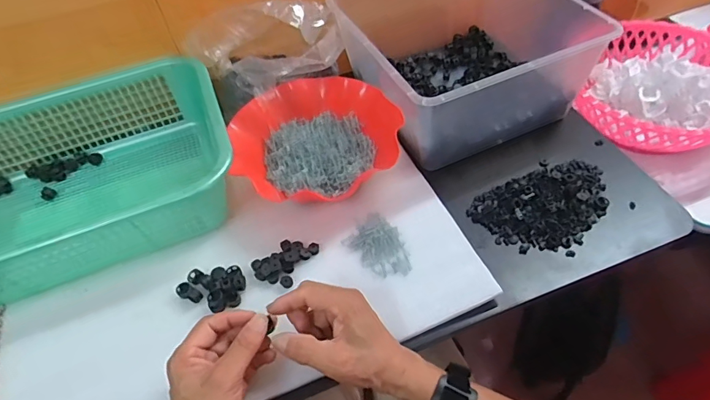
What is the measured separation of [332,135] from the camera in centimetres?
64.2

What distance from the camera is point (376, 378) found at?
1.299ft

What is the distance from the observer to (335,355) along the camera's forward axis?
38.5 centimetres

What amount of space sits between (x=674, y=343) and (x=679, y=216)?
1.074 metres

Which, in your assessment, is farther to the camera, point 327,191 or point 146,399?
point 327,191

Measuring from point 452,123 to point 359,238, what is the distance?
0.188 metres

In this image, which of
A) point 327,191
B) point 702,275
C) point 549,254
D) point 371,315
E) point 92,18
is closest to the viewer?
point 371,315

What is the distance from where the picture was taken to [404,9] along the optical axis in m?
0.857

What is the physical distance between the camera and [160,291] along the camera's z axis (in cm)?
52.4

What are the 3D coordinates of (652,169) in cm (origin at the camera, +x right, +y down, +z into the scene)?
(48.3, -5.0, 71.5)

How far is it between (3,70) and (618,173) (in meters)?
0.889

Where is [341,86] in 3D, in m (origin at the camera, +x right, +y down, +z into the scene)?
(-0.017, -0.161, 0.659)

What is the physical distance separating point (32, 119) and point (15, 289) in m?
0.286

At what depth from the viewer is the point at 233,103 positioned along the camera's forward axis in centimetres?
68.8

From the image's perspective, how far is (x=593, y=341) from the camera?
2.744ft

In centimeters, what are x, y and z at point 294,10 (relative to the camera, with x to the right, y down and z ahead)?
(-8.0, -25.5, 62.8)

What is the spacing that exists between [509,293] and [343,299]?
19.8 cm

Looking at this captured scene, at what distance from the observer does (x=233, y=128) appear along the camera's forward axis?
611 millimetres

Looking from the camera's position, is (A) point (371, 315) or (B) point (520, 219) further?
(B) point (520, 219)

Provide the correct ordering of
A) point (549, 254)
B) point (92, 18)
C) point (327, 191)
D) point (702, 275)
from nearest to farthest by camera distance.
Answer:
1. point (549, 254)
2. point (327, 191)
3. point (92, 18)
4. point (702, 275)

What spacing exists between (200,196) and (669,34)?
831 millimetres

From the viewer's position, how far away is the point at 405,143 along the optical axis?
25.03 inches

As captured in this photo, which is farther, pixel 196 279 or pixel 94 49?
pixel 94 49
